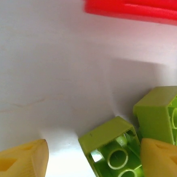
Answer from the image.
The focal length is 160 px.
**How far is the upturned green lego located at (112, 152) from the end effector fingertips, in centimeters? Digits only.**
1.3

